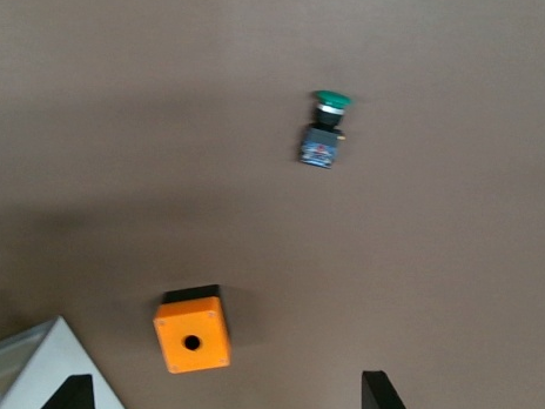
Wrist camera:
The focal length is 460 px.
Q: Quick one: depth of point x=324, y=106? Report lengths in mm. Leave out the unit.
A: 483
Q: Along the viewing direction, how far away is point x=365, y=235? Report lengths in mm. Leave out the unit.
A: 560
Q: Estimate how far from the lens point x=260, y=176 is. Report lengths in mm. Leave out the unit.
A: 532
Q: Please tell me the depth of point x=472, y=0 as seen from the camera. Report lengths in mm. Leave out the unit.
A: 478
